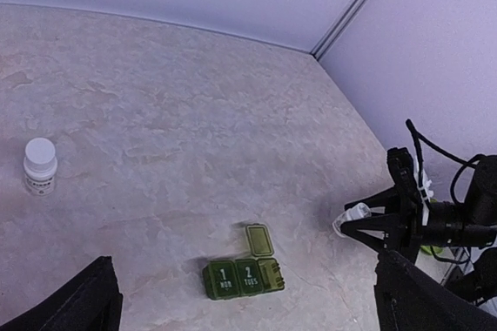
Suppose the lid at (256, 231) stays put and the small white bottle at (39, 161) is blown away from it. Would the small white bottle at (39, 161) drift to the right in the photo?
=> no
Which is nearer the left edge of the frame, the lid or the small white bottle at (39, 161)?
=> the small white bottle
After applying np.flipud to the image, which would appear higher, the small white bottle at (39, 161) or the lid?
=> the lid
